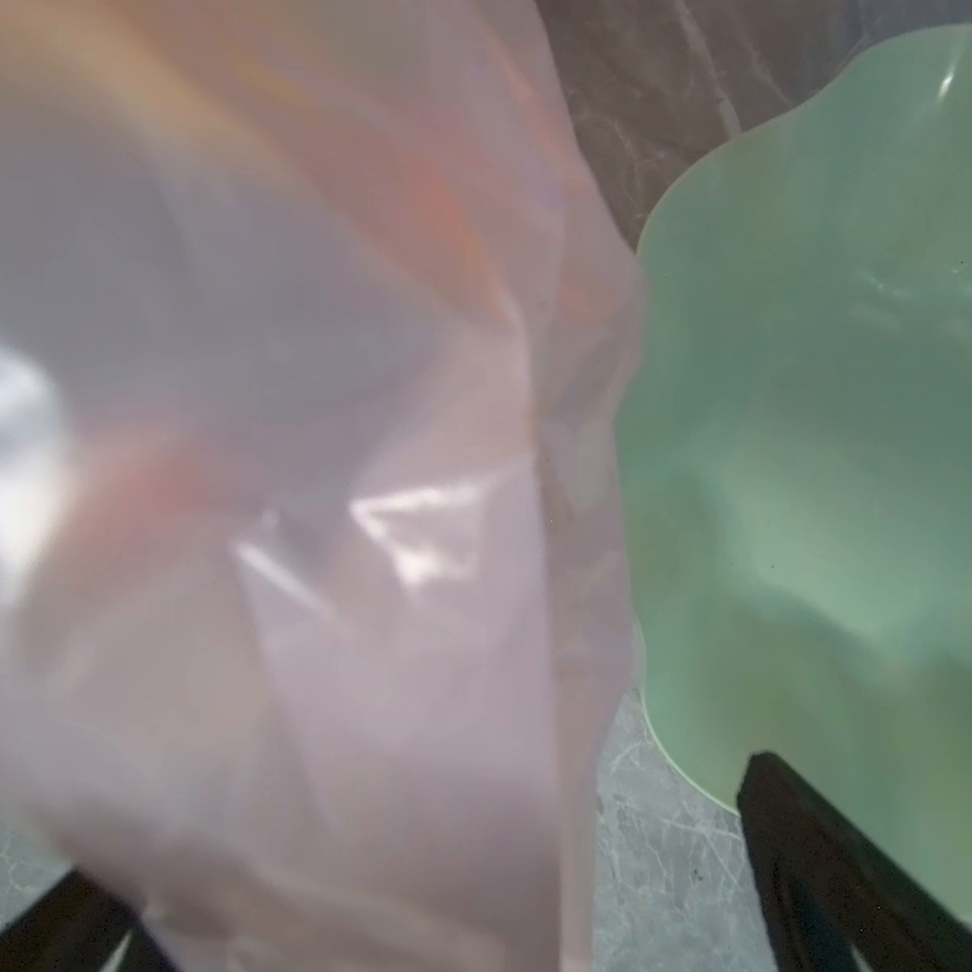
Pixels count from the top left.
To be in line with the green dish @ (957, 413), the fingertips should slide one hundred seventy-two millimetres to the right.
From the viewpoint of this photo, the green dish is one hundred ninety-nine millimetres away.
